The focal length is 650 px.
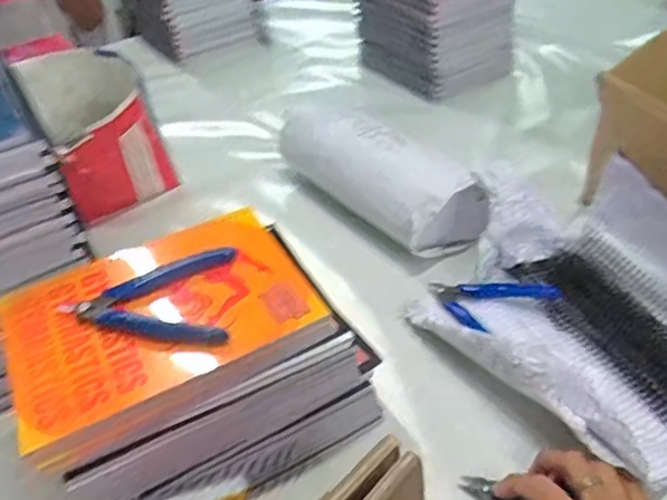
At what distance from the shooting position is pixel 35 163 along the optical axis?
0.48 m

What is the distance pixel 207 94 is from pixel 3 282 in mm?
614

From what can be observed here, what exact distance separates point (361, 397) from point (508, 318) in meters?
0.17

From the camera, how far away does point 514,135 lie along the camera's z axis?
33.77 inches

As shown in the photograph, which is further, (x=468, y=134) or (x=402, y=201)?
(x=468, y=134)

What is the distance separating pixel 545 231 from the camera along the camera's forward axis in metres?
0.62

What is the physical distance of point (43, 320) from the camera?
1.502 ft

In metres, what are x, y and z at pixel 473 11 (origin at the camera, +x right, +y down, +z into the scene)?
(0.183, -0.313, 0.846)

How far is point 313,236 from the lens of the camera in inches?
29.22

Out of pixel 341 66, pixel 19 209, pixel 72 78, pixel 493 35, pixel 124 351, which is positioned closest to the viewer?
pixel 124 351

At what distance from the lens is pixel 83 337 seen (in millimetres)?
444

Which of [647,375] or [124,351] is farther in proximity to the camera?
[647,375]

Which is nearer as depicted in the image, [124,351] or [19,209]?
[124,351]

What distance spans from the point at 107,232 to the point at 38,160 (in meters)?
0.25

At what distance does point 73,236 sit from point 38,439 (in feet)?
0.60

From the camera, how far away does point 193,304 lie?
1.505 ft

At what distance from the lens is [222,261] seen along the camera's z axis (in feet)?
1.59

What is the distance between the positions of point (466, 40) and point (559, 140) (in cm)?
18.0

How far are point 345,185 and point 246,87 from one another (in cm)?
43.5

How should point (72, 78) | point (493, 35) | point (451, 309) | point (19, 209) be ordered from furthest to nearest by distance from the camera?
point (493, 35) → point (72, 78) → point (451, 309) → point (19, 209)

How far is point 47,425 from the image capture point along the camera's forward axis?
0.40 meters

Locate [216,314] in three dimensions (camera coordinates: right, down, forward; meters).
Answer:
(-0.080, 0.044, 0.452)

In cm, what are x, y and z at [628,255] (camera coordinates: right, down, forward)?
(28.2, 0.5, 60.9)
